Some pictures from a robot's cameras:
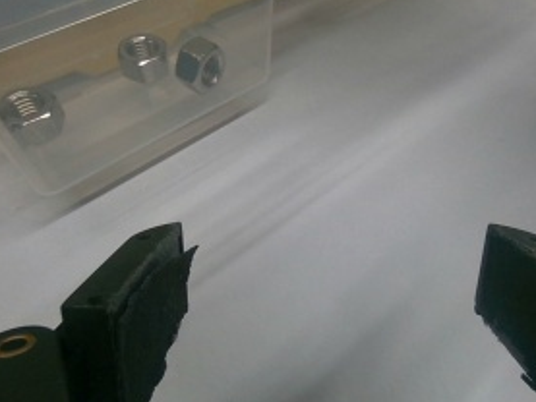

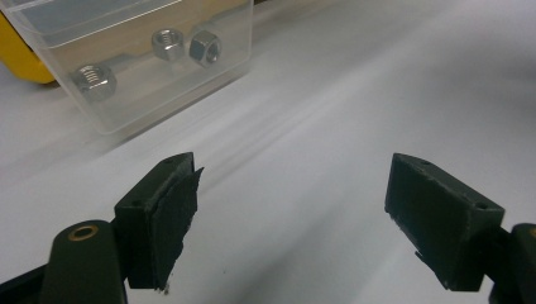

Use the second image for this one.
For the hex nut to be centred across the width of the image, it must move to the right.
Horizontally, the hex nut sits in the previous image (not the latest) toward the left.
